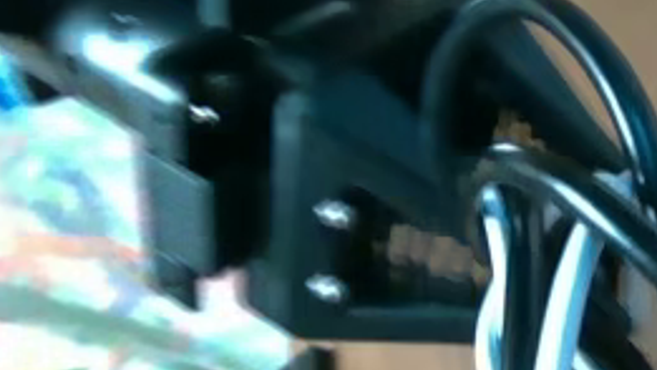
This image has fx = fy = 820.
### Would pixel (640, 28) be farther from the viewpoint than pixel (368, 104)?
yes

### I need to know if pixel (200, 215) is closer than 25 cm to the camera.
yes

### Which object lies further away from the lens, pixel (167, 13) or pixel (205, 351)?
pixel (205, 351)

### Pixel (51, 13) is how far from the camera?
approximately 22.5 cm

### I'd like the distance from the camera to pixel (295, 320).
approximately 19.2 cm

